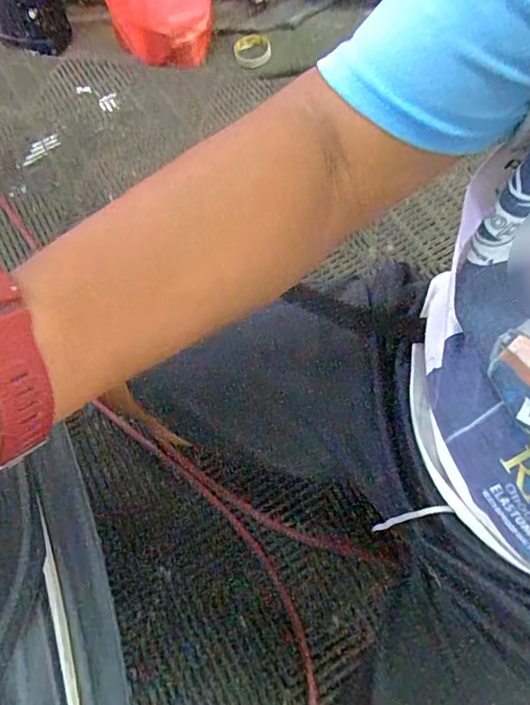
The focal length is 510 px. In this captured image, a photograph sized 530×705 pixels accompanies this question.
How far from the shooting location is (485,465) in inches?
15.23

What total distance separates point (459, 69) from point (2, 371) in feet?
0.747

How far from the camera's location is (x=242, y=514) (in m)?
0.772

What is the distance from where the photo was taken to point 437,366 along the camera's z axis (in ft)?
1.423

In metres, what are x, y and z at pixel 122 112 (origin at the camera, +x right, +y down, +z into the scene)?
(-0.314, -0.529, 1.095)

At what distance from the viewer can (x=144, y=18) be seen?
1027 millimetres

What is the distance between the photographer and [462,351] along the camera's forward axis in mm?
397

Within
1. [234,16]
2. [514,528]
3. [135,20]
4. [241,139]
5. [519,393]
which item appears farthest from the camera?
[234,16]

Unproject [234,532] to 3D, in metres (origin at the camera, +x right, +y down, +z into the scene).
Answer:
(-0.045, 0.265, 0.766)

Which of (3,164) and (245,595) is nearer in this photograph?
(245,595)

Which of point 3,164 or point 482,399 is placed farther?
point 3,164

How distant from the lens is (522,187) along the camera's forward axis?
27.0 centimetres

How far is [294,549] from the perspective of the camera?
753 millimetres

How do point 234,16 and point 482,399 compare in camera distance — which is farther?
point 234,16

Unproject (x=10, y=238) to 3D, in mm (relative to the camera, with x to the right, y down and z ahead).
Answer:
(-496, -222, 976)

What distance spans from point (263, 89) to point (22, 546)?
111.2 centimetres

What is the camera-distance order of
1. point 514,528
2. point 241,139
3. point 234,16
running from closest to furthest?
point 241,139, point 514,528, point 234,16

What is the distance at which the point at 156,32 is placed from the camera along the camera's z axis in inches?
41.28

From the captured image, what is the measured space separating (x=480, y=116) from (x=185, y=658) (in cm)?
72.9

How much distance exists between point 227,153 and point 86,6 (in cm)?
133.5

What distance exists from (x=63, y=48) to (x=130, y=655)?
135.2 centimetres

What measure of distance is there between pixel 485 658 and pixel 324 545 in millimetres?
353

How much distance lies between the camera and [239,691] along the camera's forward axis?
0.690 metres
